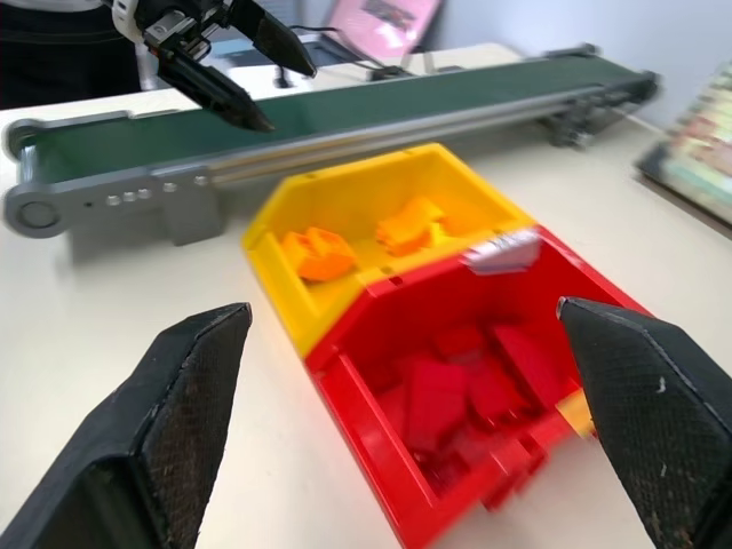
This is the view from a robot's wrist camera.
Pixel (371, 472) or pixel (174, 460), which one's closer?
Pixel (174, 460).

How far from the camera would you say pixel (476, 382) is? A rough figure will do. Say it as you would aloud.
Twenty-seven centimetres.

What is the depth value of pixel (415, 424)? A rough figure will do. Say it as you would aloud.
Twenty-four centimetres.

Is the camera closer to pixel (329, 331) than to pixel (437, 222)? (yes/no)
Yes.

Pixel (564, 143) is how far from the camera? A rough figure will do. Say it as you would aloud.
Fifty-five centimetres.

Quick check: how far is pixel (174, 460) from pixel (371, 472)? A rough figure will do. Say it as you would aloud.
Seventeen centimetres.

